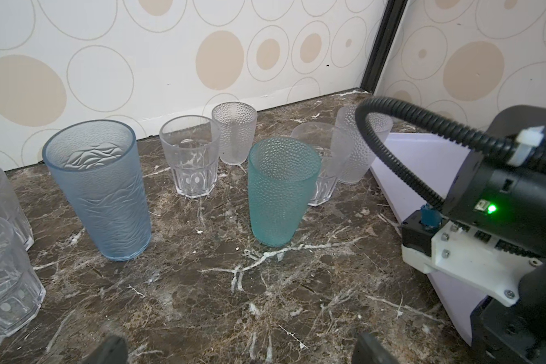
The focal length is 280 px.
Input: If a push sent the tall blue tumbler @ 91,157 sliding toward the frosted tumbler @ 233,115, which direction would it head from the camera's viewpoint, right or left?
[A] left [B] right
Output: B
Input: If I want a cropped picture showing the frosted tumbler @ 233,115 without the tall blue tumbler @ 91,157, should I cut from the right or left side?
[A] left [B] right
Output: A
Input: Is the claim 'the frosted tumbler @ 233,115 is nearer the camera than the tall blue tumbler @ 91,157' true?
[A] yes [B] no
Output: B
